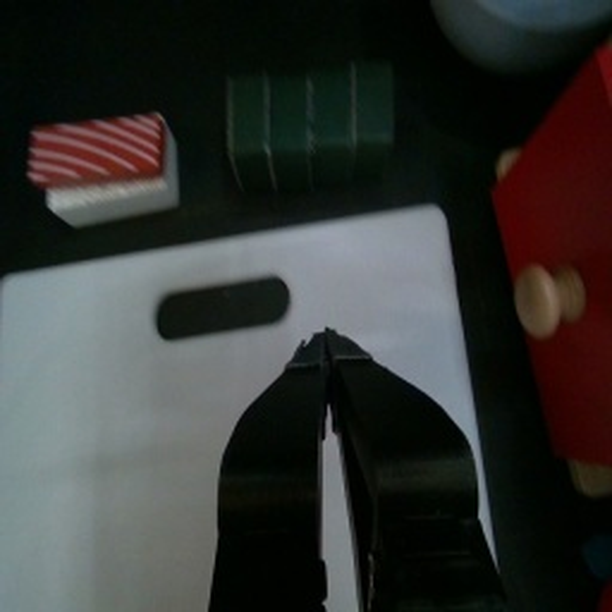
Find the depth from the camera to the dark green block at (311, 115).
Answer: Around 8.1 in.
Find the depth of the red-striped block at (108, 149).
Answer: Around 8.5 in.
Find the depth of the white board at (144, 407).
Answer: Around 8.4 in.
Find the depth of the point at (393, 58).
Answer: Around 9.9 in.
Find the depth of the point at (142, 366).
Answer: Around 8.6 in.
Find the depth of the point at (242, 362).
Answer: Around 8.5 in.
